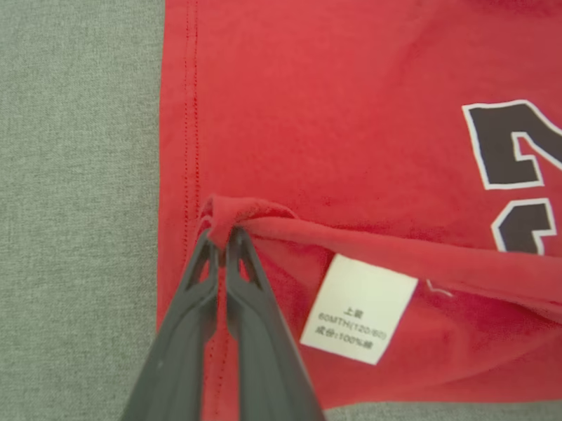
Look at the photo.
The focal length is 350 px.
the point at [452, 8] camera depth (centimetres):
18.6
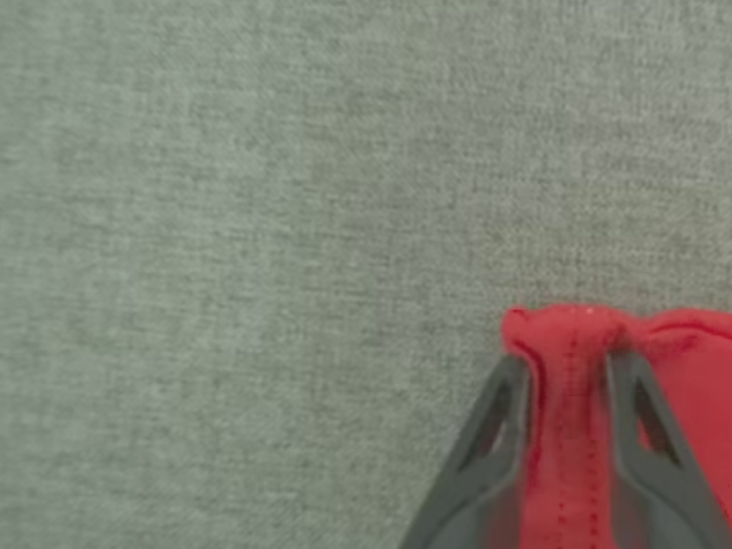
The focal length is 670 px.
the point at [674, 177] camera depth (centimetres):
9.3
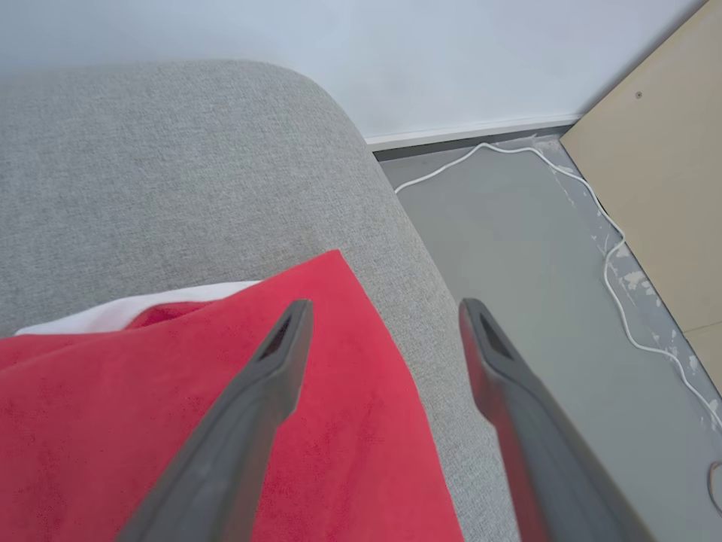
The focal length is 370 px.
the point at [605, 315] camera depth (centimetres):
72.0
